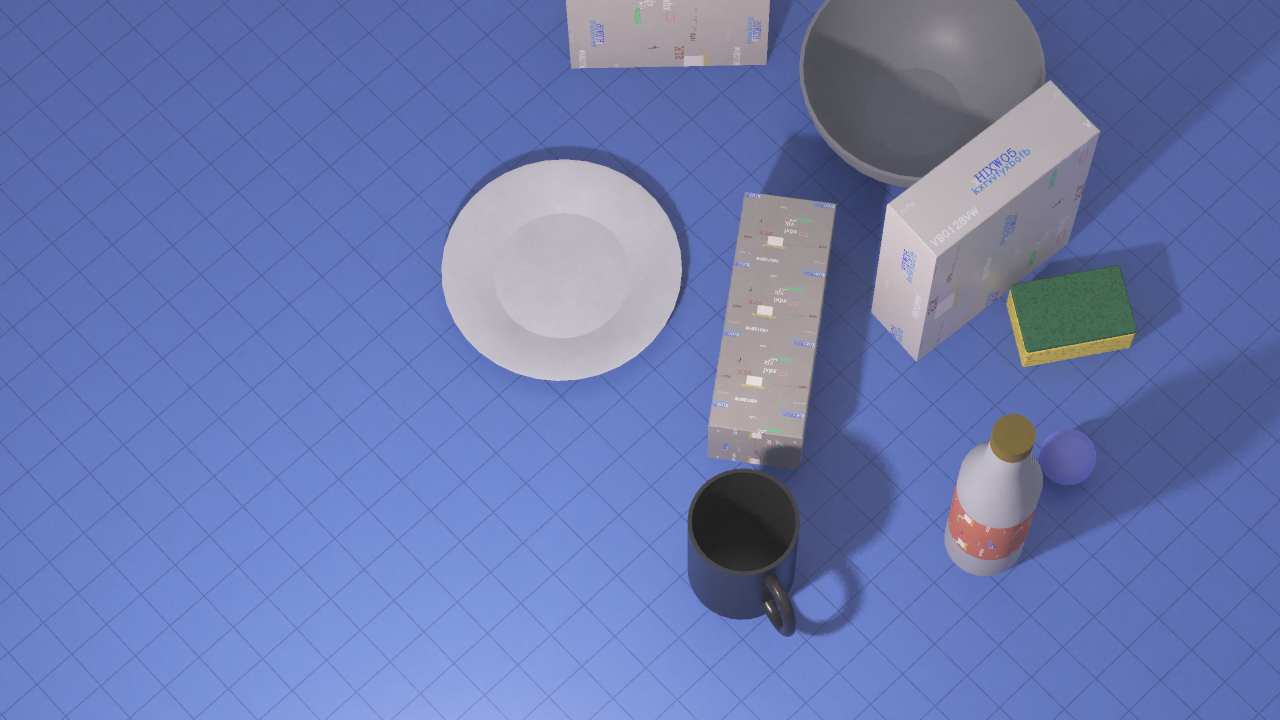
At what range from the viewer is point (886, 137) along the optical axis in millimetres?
2459

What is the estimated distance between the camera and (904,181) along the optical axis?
2.369 metres

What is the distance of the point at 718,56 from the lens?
2473mm

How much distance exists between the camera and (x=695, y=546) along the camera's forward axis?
2224 mm

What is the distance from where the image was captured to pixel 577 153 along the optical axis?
2462 millimetres

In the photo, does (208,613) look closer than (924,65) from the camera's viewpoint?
Yes

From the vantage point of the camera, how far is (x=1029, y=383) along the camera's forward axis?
238.5 centimetres

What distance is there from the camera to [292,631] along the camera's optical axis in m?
2.321

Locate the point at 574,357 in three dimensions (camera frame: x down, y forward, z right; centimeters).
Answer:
(-0.2, 238.6, -5.1)

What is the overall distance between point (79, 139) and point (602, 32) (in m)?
0.429

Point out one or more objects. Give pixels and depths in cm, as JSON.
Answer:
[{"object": "mug", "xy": [744, 540], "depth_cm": 233.8}, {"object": "box", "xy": [771, 331], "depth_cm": 232.7}]

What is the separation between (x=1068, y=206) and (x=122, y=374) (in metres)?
0.741

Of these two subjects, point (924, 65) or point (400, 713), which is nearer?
point (400, 713)

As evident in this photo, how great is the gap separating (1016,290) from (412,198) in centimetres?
48.2

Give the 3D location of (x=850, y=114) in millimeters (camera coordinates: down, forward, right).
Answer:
(-196, 2462, 168)

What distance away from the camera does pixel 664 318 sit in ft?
7.842

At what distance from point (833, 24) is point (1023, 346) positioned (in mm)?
302
